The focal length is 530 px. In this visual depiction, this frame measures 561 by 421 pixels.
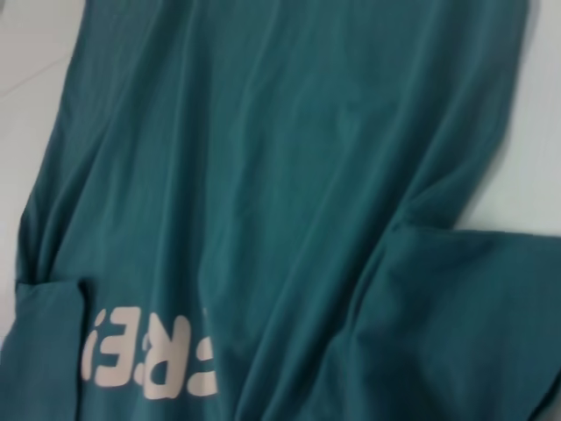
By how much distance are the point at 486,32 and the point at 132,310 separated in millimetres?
281

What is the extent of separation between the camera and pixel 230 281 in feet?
1.00

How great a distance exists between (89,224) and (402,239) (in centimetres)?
30.8

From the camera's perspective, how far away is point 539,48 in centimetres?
23.6

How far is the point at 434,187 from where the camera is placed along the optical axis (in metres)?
0.24

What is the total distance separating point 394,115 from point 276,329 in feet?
0.40

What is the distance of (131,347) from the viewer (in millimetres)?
360

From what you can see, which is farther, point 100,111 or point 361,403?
point 100,111

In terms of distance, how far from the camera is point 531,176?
21.9cm

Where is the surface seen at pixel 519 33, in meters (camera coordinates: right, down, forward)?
(0.106, -0.081, 0.243)

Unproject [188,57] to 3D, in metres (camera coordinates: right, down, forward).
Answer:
(-0.077, -0.123, 0.421)

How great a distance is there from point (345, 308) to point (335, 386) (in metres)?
0.04

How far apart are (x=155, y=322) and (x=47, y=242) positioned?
207 millimetres

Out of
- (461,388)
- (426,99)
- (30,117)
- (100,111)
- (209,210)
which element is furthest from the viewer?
(30,117)

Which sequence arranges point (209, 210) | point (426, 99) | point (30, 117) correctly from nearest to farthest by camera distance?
1. point (426, 99)
2. point (209, 210)
3. point (30, 117)

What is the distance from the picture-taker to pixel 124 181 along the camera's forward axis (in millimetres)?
438

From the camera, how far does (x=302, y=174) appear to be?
0.987 ft

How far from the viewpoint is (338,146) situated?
290mm

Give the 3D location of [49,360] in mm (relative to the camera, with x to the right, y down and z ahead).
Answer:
(-181, 114, 412)

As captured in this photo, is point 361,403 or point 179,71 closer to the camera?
point 361,403

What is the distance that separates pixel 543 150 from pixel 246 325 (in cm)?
16.4

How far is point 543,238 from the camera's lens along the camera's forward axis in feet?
0.67

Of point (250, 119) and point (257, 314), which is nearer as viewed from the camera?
point (257, 314)
